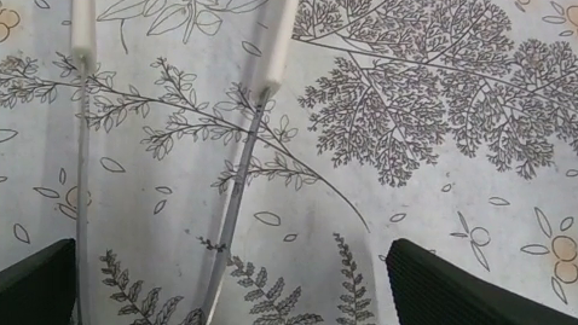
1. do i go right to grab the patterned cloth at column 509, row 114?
yes
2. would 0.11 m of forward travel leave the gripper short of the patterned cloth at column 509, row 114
no
